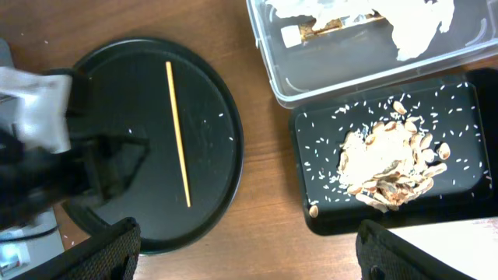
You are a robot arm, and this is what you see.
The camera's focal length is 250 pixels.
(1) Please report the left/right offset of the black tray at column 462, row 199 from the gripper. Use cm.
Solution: Should be 30.1cm to the right.
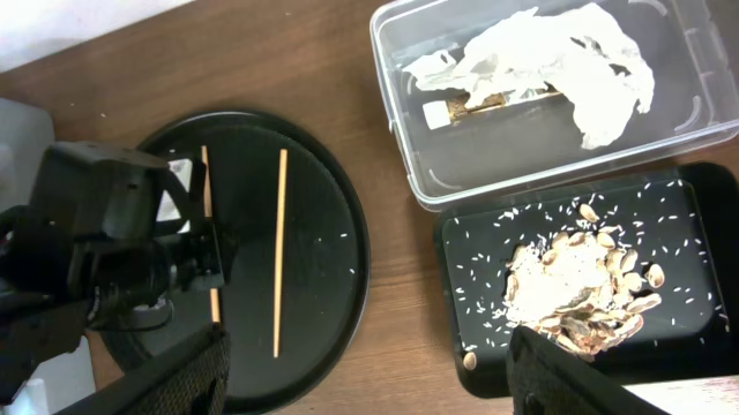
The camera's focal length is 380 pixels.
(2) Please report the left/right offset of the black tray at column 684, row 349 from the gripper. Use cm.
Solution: Should be 30.4cm to the right.
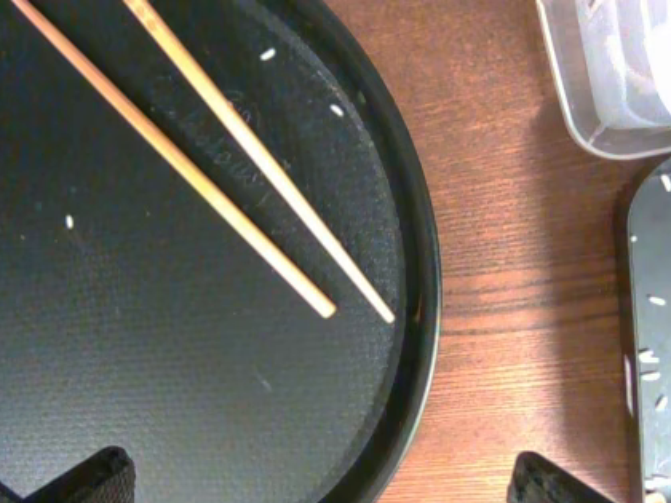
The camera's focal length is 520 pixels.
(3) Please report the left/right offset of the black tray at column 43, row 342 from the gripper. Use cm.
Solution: Should be 16.0cm to the left.
